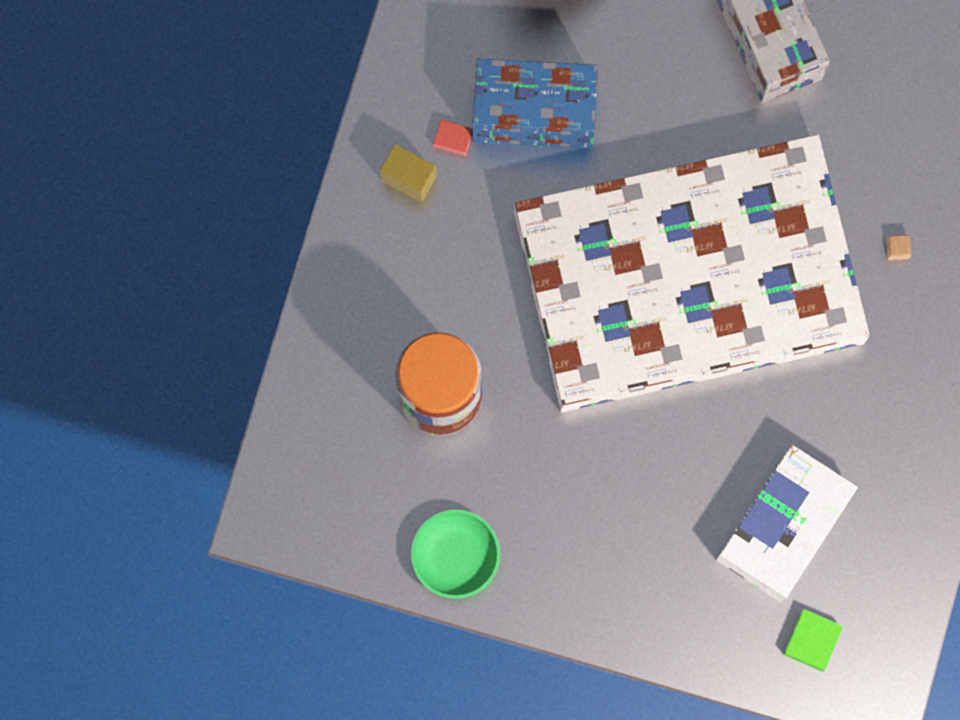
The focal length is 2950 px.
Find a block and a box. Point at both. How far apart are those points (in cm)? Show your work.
Block: at (813, 640), depth ≈ 291.4 cm
Box: at (786, 524), depth ≈ 289.9 cm
Offset across the image ≈ 11.9 cm
Depth offset = 291.4 - 289.9 = 1.5 cm
Total distance = √(offset across the image² + depth offset²) = √(11.9² + 1.5²) = 12.0 cm
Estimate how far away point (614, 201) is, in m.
2.960
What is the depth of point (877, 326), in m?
2.991
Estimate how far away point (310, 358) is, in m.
2.989
